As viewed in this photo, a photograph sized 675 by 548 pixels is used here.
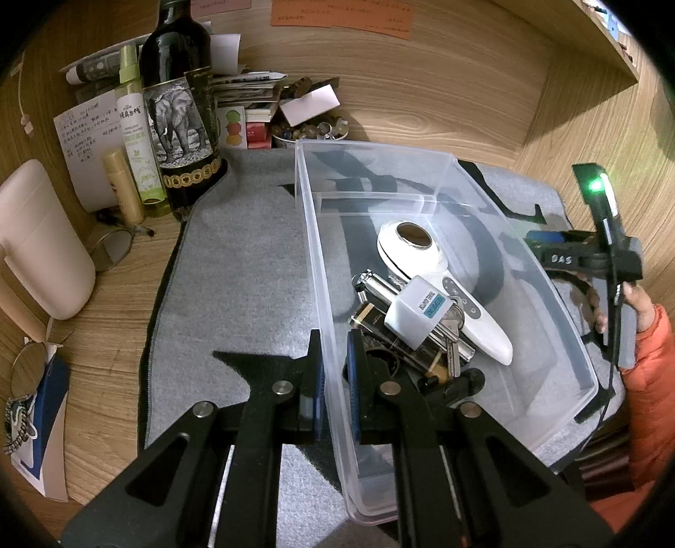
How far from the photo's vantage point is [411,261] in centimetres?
18.7

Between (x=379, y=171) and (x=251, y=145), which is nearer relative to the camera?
(x=379, y=171)

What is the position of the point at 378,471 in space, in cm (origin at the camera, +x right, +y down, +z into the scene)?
(2.5, 12.0, 12.2)

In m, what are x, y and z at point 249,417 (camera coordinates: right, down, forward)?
(-0.025, 0.041, 0.062)

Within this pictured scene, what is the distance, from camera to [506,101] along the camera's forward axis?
345 millimetres

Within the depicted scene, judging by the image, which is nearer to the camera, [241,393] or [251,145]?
[241,393]

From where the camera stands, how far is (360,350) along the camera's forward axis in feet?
0.33

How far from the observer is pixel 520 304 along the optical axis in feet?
0.54

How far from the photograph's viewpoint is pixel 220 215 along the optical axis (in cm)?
23.8

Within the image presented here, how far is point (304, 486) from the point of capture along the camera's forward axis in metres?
0.11

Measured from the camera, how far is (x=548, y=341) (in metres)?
0.14

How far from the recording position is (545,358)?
0.452 ft

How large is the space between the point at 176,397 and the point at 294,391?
4.72 inches

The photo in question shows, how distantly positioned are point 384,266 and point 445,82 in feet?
1.19

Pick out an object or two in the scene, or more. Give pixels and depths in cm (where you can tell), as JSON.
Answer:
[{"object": "elephant label", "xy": [182, 127], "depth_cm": 17.0}, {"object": "clear plastic bin", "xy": [325, 304]}, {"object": "cream container", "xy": [38, 245]}, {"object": "white tag", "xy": [416, 312], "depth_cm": 13.6}, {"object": "spray bottle", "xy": [137, 139], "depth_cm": 18.3}, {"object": "grey felt mat", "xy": [245, 270], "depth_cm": 20.7}]

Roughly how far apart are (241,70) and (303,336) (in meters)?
0.33

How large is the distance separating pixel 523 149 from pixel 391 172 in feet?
1.45

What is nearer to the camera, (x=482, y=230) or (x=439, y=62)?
(x=482, y=230)
